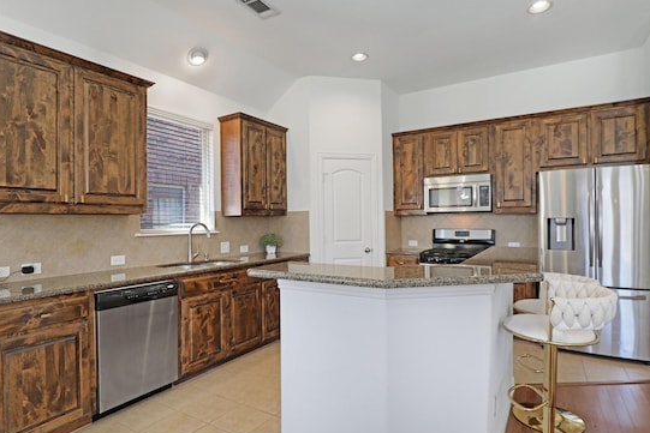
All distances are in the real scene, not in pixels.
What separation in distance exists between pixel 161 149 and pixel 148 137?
0.20 meters

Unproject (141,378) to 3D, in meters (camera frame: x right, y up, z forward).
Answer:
(-1.38, -1.22, 2.82)

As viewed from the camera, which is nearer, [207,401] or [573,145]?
[207,401]

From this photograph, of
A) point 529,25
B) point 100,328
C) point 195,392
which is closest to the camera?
point 100,328

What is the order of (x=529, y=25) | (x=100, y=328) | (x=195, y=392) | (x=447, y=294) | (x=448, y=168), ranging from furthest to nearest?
(x=448, y=168) > (x=529, y=25) > (x=195, y=392) > (x=100, y=328) > (x=447, y=294)

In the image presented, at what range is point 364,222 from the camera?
5.13 metres

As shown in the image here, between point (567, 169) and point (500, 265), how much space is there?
8.74 ft

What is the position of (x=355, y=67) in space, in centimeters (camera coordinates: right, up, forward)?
(36, 181, 472)

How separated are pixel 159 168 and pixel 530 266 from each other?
3.37 metres

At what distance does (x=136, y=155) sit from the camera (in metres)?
3.16

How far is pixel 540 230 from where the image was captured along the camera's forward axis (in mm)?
4204

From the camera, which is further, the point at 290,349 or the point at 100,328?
the point at 100,328

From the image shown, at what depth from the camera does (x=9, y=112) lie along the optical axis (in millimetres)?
2343

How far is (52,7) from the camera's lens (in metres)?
2.74

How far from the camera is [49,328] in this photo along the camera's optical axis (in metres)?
2.28

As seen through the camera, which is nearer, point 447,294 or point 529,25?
point 447,294

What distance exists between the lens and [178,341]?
3111mm

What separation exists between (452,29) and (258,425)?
152 inches

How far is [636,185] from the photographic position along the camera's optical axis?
3.74m

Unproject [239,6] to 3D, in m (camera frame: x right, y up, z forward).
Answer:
(-0.73, 1.80, 3.26)

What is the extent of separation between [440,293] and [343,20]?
284 centimetres

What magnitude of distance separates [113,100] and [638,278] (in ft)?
16.0

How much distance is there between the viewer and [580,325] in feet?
6.14
